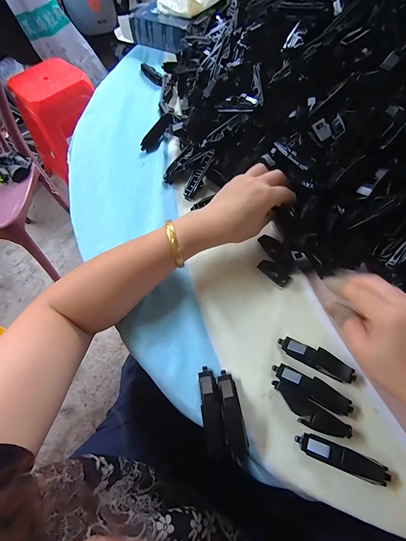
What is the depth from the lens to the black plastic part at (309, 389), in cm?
29.0
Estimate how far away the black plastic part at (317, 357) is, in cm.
30.2
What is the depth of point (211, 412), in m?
0.28
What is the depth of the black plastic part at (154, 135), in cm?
48.2
